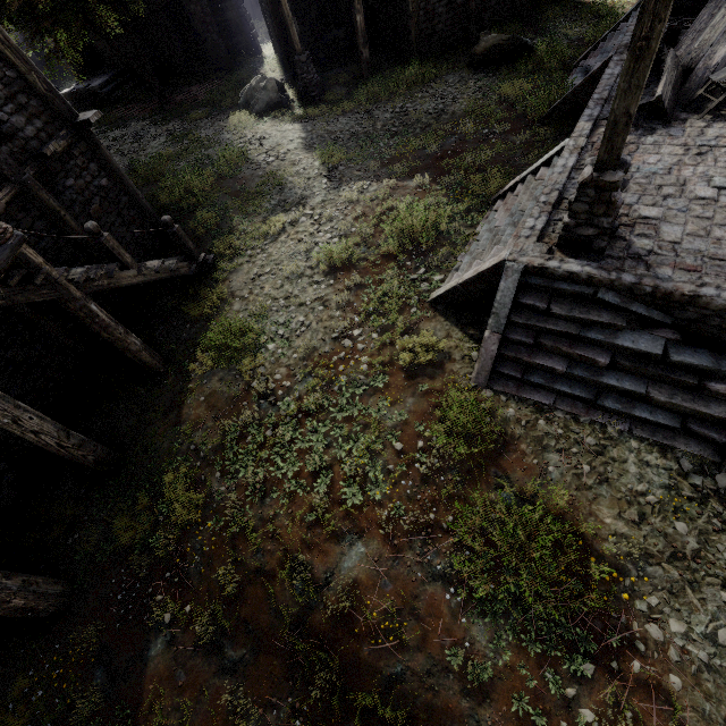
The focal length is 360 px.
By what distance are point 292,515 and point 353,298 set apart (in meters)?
5.02

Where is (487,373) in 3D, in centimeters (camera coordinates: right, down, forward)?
(227, 20, 663)

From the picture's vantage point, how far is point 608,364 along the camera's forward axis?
19.3ft

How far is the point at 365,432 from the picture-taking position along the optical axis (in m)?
6.70

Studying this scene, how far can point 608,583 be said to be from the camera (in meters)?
4.77

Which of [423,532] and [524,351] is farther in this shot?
[524,351]

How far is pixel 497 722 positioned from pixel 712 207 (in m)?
8.17

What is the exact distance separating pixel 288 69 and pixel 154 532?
22060 millimetres

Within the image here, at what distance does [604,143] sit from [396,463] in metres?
5.60

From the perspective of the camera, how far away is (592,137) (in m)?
7.74

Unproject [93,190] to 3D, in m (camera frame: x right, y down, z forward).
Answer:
(-7.18, -4.61, 9.67)

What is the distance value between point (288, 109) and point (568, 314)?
1605 centimetres

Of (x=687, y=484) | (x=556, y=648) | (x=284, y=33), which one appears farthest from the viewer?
(x=284, y=33)

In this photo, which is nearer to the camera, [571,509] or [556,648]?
[556,648]

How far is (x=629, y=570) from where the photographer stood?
15.8 ft

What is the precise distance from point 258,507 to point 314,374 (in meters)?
2.80

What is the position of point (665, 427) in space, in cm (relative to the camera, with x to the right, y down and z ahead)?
(463, 98, 556)

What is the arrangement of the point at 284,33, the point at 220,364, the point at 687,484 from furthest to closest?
the point at 284,33 > the point at 220,364 > the point at 687,484

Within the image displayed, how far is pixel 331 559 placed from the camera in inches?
224

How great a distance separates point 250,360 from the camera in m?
8.30

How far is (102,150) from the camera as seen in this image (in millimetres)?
9859

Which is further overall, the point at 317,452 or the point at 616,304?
the point at 317,452

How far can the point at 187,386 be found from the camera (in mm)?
8469
